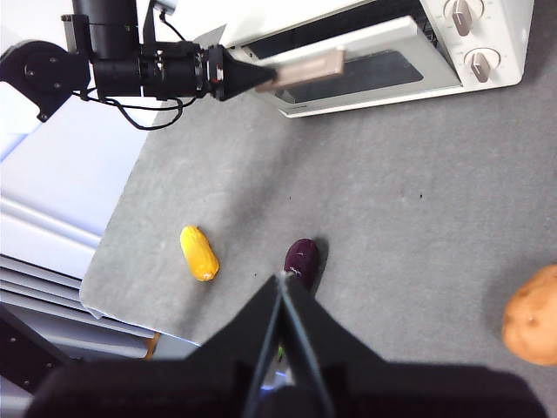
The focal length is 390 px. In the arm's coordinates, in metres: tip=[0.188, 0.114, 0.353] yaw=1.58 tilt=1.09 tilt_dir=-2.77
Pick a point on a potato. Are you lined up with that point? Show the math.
Potato: pixel (532, 318)
Where the gripper would land if it went straight down: (485, 411)
Gap right in the picture ≈ 0.064 m
Gap up in the picture ≈ 0.059 m
Picture right, in the arm's axes = (cos(yaw), sin(yaw)) = (cos(1.58), sin(1.58)) = (-0.009, 1.000)
Picture up, in the arm's axes = (-sin(yaw), cos(yaw)) = (-1.000, -0.009)
Move = gap right × picture right + gap up × picture up = 0.064 × (-0.009, 1.000) + 0.059 × (-1.000, -0.009) = (-0.060, 0.063) m
Goal = tip + move = (0.188, 0.114) + (-0.060, 0.063) = (0.128, 0.177) m
Distance to move = √((-0.060)² + 0.063²) = 0.087 m
Lined up (within 0.02 m)? 0.087 ≥ 0.02, so no
